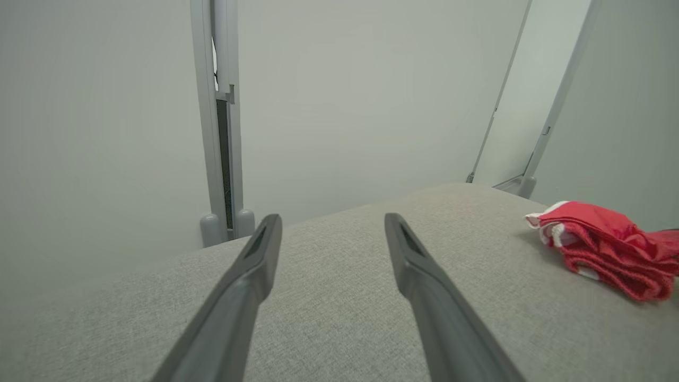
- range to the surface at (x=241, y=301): 6.6 centimeters.
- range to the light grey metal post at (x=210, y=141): 50.3 centimeters.
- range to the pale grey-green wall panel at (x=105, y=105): 38.5 centimeters.
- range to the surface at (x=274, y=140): 57.1 centimeters.
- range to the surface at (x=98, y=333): 16.7 centimeters.
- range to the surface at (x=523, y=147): 141.0 centimeters.
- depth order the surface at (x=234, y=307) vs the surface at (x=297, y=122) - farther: The surface at (x=297, y=122).
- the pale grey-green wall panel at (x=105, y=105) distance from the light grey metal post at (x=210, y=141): 16.4 centimeters.
